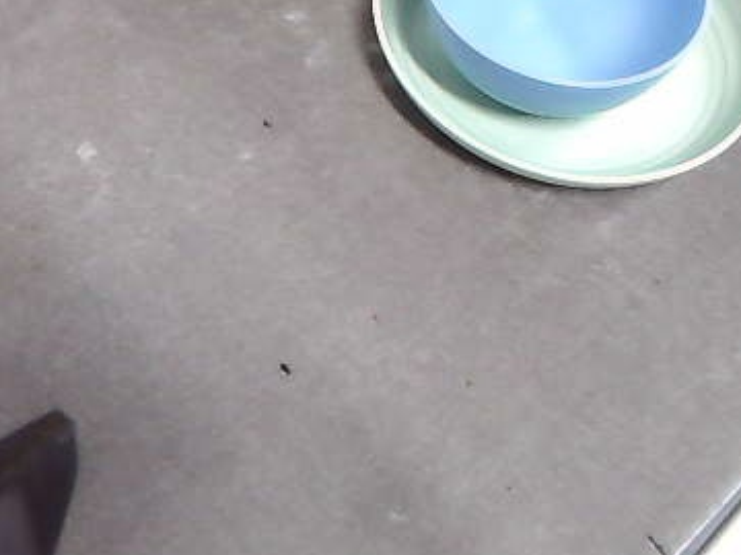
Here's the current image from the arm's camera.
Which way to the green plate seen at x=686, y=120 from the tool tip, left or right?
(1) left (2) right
(2)

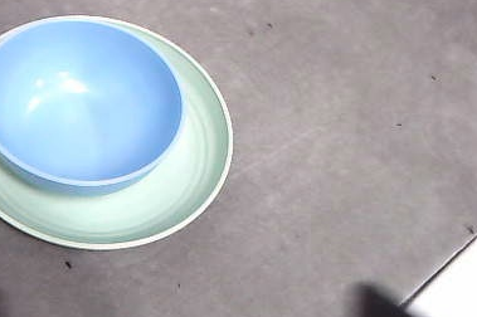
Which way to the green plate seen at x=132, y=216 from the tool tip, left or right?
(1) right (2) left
(2)

